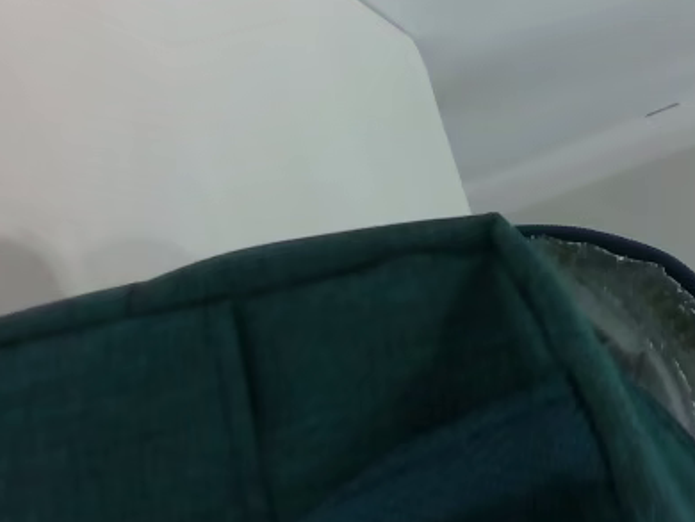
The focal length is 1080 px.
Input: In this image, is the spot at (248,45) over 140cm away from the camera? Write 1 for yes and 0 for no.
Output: 0
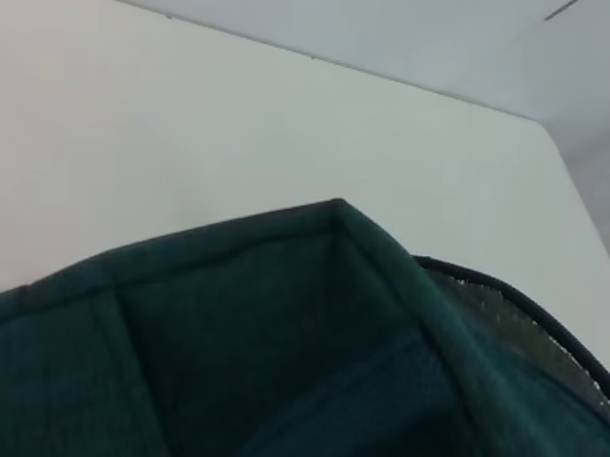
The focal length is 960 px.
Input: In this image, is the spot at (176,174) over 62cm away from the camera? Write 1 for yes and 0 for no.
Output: 0
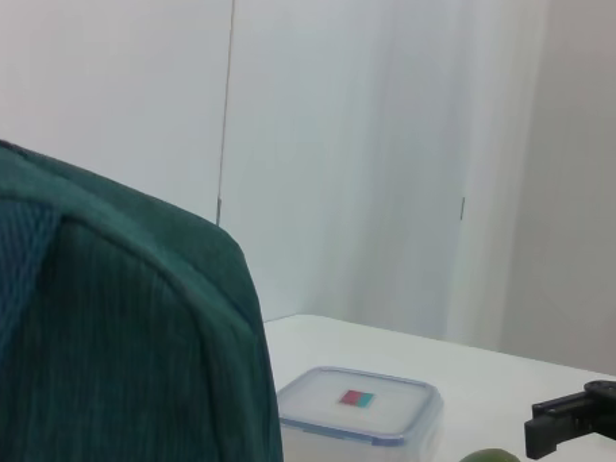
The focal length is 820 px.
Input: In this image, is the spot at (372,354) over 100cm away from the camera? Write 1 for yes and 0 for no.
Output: 0
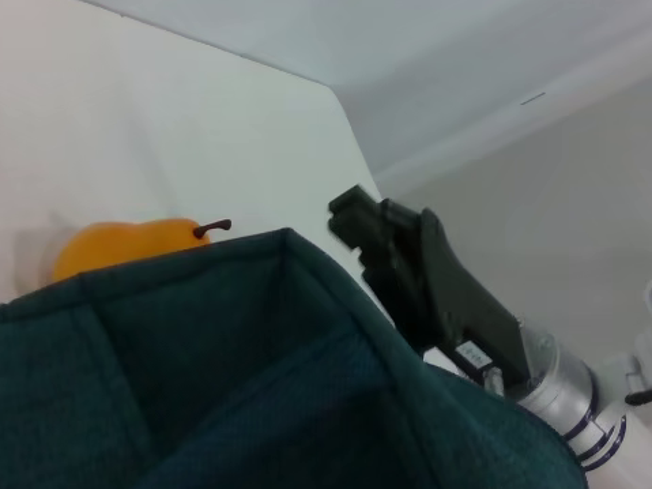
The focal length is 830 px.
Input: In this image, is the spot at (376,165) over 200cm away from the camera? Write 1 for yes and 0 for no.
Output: 0
